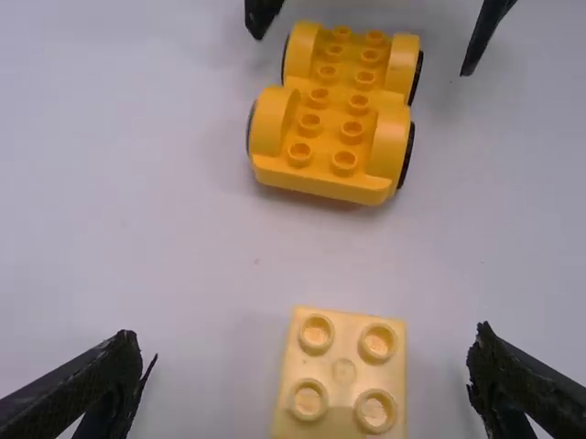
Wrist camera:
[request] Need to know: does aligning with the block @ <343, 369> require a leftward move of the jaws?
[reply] no
